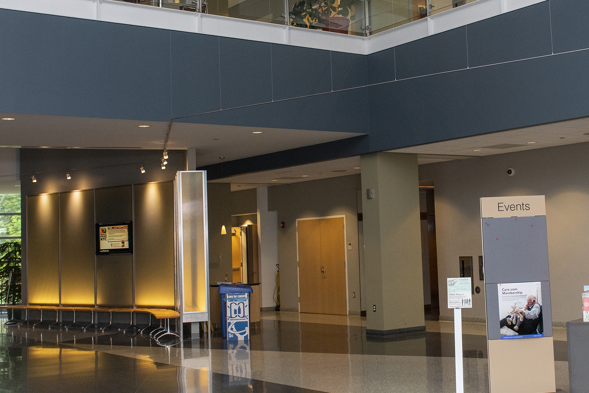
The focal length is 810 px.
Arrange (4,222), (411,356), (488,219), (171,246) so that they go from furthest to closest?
(4,222) > (171,246) > (411,356) > (488,219)

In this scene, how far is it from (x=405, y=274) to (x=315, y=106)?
3.28 metres

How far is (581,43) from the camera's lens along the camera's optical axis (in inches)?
396

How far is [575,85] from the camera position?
1015 cm

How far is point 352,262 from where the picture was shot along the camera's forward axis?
18.0 m

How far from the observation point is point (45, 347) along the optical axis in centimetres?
1455

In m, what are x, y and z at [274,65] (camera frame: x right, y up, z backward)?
(-0.30, 2.06, -12.69)

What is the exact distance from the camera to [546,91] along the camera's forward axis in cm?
1056

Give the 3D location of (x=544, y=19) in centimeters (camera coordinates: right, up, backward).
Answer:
(337, 238, -1055)

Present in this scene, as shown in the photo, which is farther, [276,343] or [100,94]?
[276,343]

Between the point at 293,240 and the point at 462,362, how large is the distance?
11167 mm

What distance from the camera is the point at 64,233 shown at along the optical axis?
19222mm

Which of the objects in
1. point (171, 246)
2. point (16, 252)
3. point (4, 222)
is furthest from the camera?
point (4, 222)

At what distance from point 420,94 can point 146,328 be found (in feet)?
25.7

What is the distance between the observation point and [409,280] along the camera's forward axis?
13828 millimetres

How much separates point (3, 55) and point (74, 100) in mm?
1046

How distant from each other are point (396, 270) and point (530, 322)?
20.3 feet

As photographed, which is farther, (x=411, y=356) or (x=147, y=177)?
(x=147, y=177)

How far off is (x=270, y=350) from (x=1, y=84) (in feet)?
17.9

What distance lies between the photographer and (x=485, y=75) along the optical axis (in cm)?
1151

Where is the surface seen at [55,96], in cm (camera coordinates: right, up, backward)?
(-312, 132, -1098)

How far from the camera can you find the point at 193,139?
542 inches
